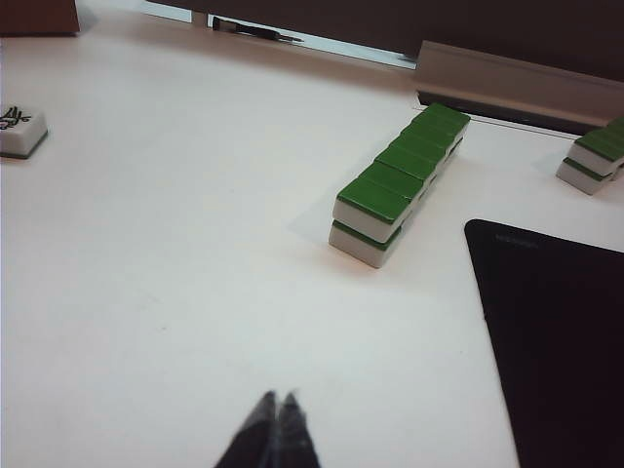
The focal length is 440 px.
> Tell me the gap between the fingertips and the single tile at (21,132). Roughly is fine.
Around 33 cm, I'd say.
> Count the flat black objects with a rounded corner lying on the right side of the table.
Just one.
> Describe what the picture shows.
A white tabletop holds green-backed mahjong-style tiles, some stacked in rows and one lying apart at the left, with a flat black object at the right and dark gripper tips at the bottom.
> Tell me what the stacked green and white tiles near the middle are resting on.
They are resting on the white tabletop.
